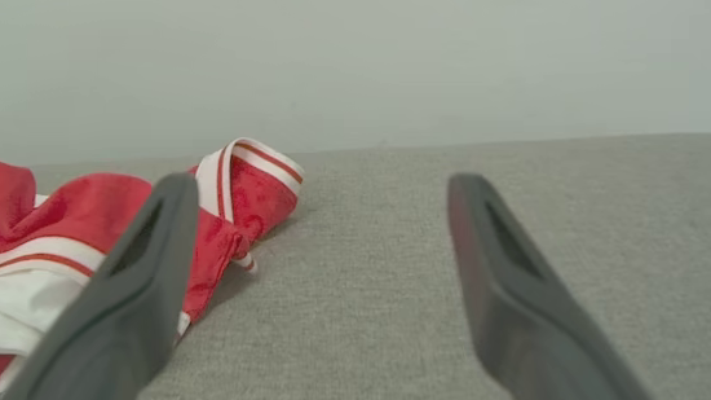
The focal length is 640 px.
Q: What's farther from the viewpoint: the surface at [5, 299] or the surface at [524, 100]?
A: surface at [524, 100]
Q: What's the camera's distance to the surface at [539, 92]? I need it in centimeters.
A: 65.8
Q: Which is the more faraway one, the surface at [279, 209] or the surface at [295, 30]?
A: surface at [295, 30]
